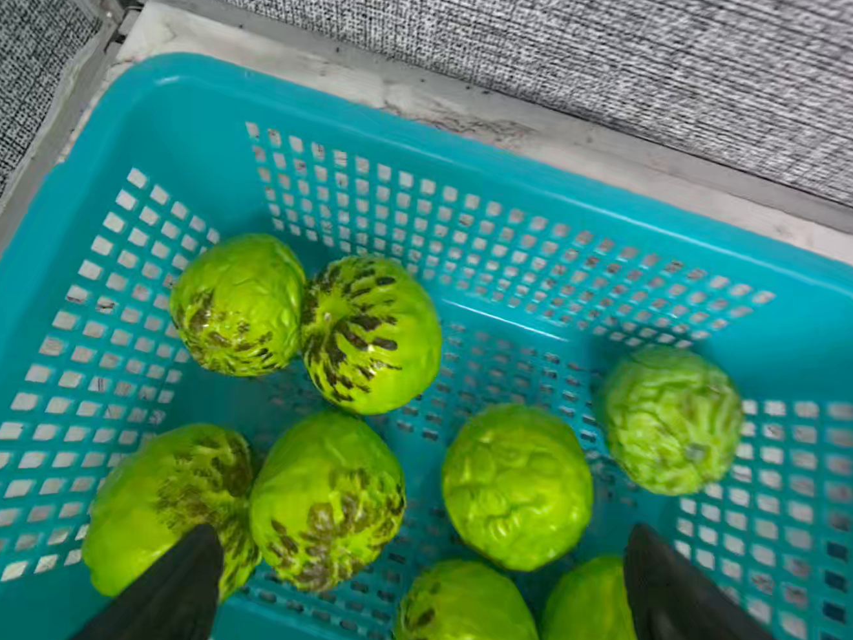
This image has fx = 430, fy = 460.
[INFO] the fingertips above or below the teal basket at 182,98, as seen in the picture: below
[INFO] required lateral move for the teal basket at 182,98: left
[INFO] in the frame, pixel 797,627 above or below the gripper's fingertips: below
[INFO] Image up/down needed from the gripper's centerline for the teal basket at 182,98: up
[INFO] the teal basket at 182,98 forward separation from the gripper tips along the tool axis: 14.1cm
